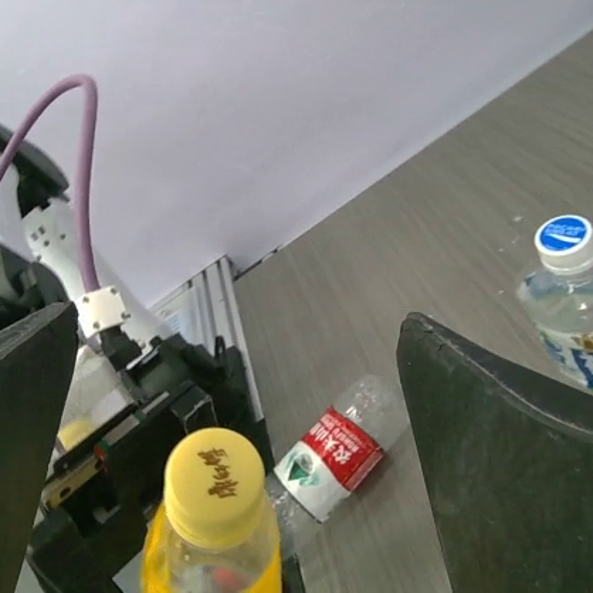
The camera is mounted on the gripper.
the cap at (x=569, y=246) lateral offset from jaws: 17.9 centimetres to the right.
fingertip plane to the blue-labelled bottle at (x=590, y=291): 10.0 centimetres.
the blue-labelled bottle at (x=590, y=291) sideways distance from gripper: 19.7 centimetres to the right.
